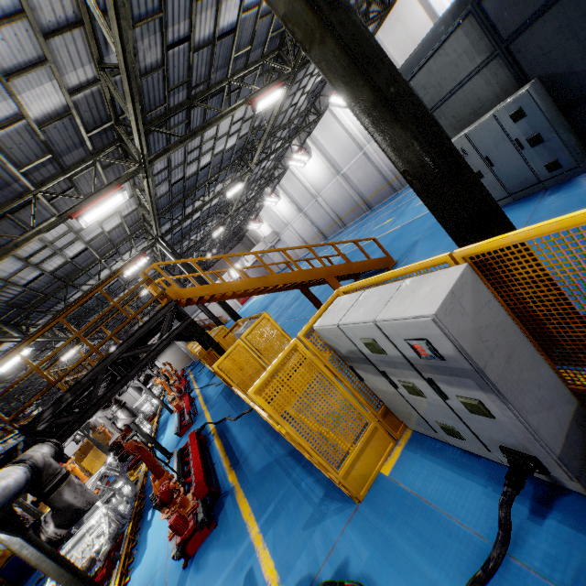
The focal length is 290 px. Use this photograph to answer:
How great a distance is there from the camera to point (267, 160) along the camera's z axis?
2522 centimetres

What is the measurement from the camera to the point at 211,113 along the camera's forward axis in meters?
12.3

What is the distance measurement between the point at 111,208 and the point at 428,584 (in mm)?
10832

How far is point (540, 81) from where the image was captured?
624cm

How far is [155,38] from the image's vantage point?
7395mm

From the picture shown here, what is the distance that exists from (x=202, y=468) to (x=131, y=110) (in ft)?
29.6

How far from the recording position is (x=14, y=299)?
12.2 metres

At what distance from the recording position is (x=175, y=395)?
16.9 metres

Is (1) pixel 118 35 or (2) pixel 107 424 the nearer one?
(1) pixel 118 35

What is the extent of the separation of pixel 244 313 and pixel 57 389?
21.6 meters

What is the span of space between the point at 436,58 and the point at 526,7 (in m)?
1.81

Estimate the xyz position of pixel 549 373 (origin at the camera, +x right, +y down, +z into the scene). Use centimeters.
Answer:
(224, 70, 255)

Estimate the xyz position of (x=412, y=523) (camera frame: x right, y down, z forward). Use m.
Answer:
(1.37, 2.64, 3.36)

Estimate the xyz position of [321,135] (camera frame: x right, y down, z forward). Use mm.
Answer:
(2281, -12491, 23172)

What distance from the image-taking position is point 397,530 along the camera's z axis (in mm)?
3418

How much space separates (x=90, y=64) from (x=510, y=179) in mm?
10313

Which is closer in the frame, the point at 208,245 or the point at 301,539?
the point at 301,539

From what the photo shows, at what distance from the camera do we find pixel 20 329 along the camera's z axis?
561 inches

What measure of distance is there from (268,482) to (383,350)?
4.58 m

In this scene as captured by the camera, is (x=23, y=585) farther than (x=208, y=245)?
No

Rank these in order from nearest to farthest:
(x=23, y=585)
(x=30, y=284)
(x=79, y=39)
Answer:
(x=79, y=39), (x=30, y=284), (x=23, y=585)

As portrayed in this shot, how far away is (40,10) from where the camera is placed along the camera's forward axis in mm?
5195

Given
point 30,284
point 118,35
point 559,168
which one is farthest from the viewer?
point 30,284
